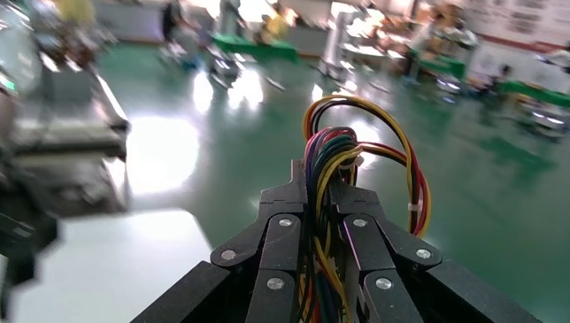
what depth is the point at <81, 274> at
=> 87.9 cm
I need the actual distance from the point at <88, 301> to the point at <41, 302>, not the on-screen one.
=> 9.1 cm
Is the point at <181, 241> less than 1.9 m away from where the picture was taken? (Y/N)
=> Y
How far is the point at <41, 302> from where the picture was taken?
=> 79.4 cm
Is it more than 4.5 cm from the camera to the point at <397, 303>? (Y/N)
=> Y
